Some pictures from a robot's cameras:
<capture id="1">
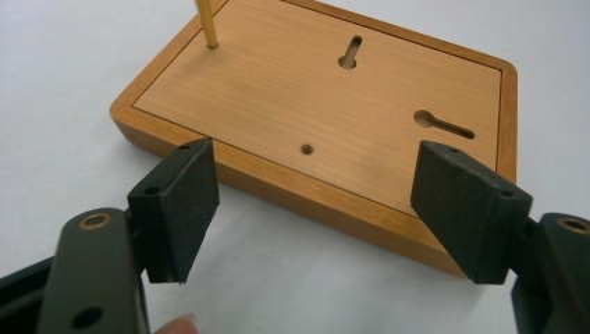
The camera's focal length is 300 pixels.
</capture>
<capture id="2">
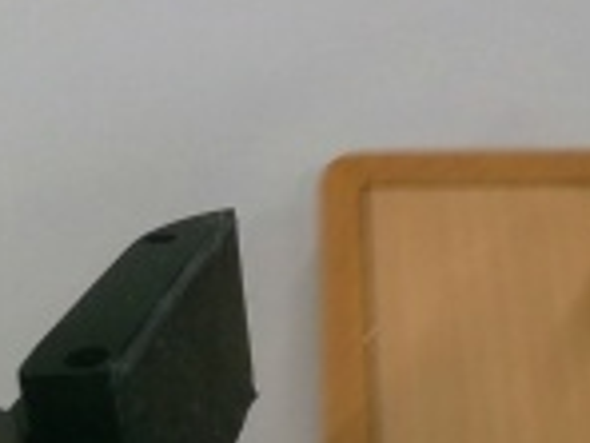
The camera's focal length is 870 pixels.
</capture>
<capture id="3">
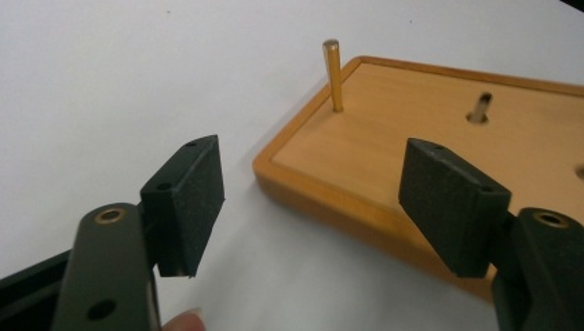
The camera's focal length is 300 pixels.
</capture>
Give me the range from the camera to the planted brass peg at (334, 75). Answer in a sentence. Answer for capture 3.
Relative to the camera, the planted brass peg at (334, 75) sits at a depth of 16.7 centimeters.
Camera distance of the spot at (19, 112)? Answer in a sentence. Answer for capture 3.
Seen from the camera, the spot at (19, 112) lies at a depth of 16.2 centimeters.
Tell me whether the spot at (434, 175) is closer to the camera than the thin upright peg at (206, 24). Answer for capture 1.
Yes
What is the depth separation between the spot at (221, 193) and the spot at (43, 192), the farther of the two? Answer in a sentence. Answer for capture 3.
How much farther the spot at (43, 192) is than the spot at (221, 193) from the camera: 3.9 centimeters.
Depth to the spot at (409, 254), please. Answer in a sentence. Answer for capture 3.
From where the picture was taken, the spot at (409, 254) is about 12.5 centimeters away.
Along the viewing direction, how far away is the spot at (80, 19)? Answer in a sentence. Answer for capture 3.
Seen from the camera, the spot at (80, 19) lies at a depth of 20.4 centimeters.
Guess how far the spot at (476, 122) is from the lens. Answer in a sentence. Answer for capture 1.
The image puts the spot at (476, 122) at a depth of 14.0 centimeters.
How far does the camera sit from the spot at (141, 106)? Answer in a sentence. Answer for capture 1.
The camera is separated from the spot at (141, 106) by 12.9 centimeters.
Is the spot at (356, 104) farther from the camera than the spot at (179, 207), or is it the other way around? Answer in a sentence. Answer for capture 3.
Ranking the spot at (356, 104) and the spot at (179, 207) by depth, the farther comes out as the spot at (356, 104).
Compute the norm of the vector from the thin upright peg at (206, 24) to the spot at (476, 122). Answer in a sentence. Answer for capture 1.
The segment joining the thin upright peg at (206, 24) and the spot at (476, 122) has a length of 13.4 centimeters.
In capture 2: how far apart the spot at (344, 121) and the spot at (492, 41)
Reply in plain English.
Straight-line distance, the spot at (344, 121) to the spot at (492, 41): 4.6 centimeters.
